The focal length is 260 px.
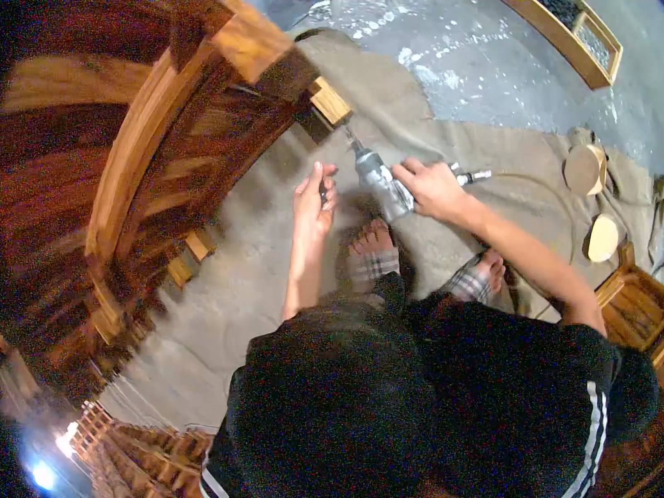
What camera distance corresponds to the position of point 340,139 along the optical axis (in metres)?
0.470

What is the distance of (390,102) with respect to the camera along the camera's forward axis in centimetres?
42.3

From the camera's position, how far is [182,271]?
2.104 feet

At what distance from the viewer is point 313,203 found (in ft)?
1.349

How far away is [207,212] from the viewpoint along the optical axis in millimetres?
571

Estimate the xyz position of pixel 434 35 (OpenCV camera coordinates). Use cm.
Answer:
(20.1, -44.1, 35.3)

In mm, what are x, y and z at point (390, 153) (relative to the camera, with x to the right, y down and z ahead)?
(108, -181, 450)

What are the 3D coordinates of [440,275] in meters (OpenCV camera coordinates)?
(0.235, 0.058, 0.522)

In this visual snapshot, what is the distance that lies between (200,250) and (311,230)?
1.231 ft

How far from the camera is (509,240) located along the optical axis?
0.988ft

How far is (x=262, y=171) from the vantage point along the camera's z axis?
0.523 metres

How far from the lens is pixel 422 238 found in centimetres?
50.2

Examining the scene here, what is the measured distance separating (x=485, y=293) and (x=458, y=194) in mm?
238

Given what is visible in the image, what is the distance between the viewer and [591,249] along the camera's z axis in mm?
380
